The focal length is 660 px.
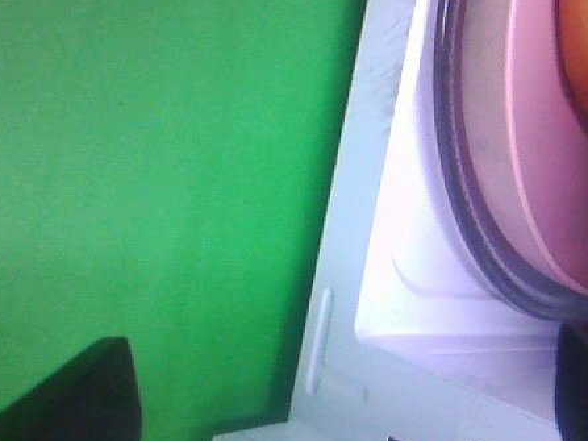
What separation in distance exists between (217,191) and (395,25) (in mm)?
90

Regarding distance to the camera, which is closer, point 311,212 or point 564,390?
point 564,390

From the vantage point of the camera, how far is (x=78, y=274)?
22.7 cm

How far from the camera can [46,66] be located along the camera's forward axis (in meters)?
0.208

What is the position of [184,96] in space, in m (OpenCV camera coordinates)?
(-0.039, -0.044, 0.237)

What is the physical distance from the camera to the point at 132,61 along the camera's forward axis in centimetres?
22.3

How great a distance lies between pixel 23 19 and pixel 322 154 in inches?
4.85

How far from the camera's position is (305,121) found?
0.883ft

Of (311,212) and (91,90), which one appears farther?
(311,212)

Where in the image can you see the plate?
[575,163]

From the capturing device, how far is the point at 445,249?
252 millimetres

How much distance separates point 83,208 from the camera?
22.4cm

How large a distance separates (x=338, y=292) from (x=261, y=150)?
0.214ft

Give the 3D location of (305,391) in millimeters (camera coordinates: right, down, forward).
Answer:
(4, 62, 240)

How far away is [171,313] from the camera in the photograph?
251 mm

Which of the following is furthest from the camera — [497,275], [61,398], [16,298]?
[497,275]

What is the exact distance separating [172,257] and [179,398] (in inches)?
2.23

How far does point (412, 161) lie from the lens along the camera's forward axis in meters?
0.232
